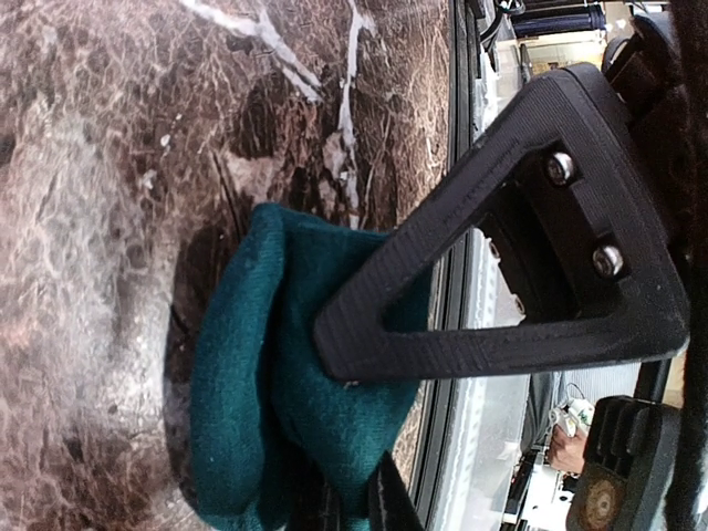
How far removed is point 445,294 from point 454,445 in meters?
0.101

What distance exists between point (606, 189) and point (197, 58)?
0.287 ft

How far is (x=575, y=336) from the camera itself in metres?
0.064

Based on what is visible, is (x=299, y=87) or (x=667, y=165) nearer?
(x=667, y=165)

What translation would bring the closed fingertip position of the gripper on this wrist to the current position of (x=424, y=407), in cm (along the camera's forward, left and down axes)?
(8.5, -3.7, 1.7)

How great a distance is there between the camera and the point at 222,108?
7.5 centimetres

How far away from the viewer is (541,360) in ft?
0.217

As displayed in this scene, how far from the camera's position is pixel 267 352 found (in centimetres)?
8.2

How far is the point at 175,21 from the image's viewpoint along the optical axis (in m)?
0.062

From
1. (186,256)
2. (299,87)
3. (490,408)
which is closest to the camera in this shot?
(186,256)

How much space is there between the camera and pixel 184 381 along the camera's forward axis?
0.069 m

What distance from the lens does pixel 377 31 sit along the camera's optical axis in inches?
5.32

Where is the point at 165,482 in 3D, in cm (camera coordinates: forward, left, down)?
(6.2, 3.6, 4.3)

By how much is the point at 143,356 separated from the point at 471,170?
7.1 cm

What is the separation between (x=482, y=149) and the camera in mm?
69

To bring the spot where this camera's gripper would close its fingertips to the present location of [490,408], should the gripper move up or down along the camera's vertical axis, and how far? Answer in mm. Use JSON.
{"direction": "down", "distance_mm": 72}

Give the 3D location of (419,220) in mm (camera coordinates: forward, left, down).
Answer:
(74, -15, -9)

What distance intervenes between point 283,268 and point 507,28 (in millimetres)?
658

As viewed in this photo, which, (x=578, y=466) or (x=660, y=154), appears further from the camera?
(x=578, y=466)

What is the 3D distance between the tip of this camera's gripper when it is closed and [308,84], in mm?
105

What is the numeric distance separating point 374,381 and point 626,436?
0.081 meters

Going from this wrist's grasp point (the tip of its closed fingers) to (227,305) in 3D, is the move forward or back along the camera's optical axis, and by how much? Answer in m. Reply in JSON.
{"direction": "back", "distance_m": 0.018}

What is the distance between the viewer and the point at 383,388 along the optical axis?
3.09 inches

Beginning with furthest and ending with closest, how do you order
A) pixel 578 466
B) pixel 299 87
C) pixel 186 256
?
pixel 578 466 > pixel 299 87 > pixel 186 256

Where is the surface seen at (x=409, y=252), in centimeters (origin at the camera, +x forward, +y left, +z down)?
(7.4, -1.3, -0.3)

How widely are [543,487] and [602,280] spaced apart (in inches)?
37.61
